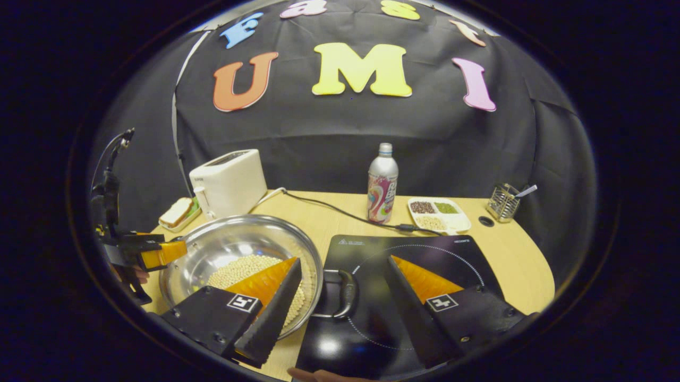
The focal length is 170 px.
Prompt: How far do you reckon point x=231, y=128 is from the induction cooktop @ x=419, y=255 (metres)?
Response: 0.764 metres

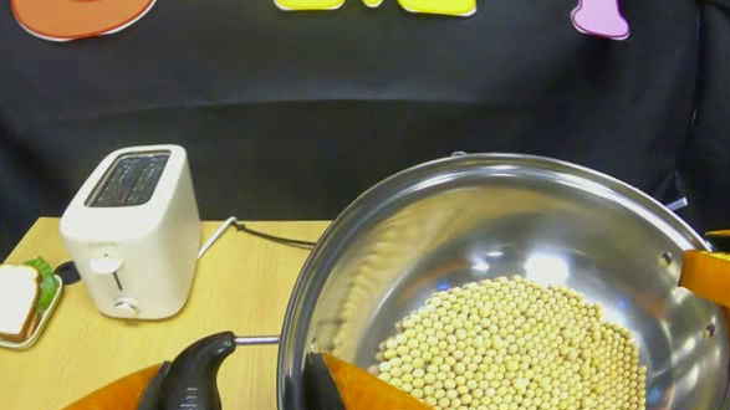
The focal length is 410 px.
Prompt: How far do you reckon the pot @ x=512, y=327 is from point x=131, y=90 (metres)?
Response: 0.630 metres

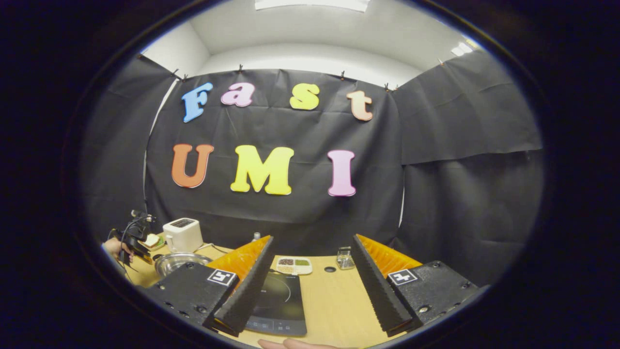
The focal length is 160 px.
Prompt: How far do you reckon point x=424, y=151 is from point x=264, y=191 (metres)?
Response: 0.998 metres

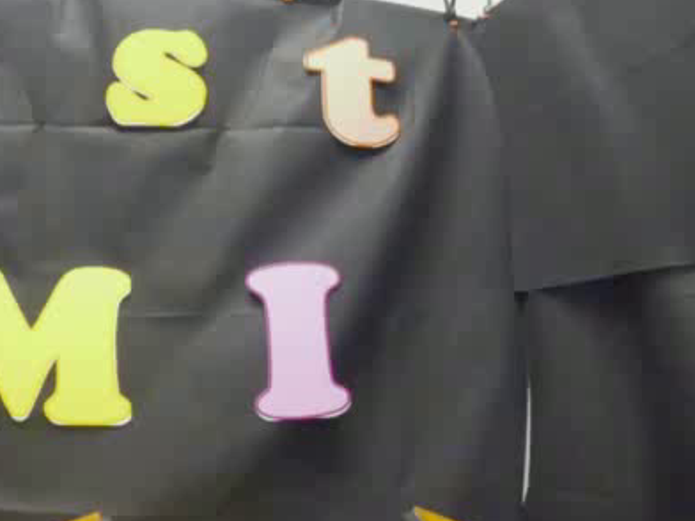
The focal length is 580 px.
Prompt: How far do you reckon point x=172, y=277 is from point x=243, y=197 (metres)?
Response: 0.216 metres

